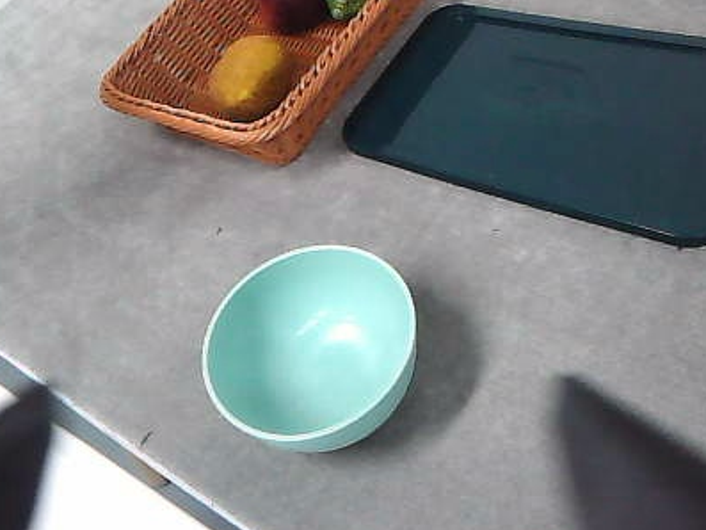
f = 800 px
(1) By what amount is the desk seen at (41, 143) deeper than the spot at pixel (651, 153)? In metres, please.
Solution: 0.198 meters.
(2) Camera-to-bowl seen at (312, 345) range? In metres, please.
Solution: 0.484 meters.
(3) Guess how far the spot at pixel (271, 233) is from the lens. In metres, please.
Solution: 0.560 meters.
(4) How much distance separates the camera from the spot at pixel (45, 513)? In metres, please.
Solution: 0.480 meters.
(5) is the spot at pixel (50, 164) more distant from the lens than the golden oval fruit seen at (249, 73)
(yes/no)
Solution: Yes.
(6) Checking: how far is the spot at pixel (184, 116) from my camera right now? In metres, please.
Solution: 0.565 meters.
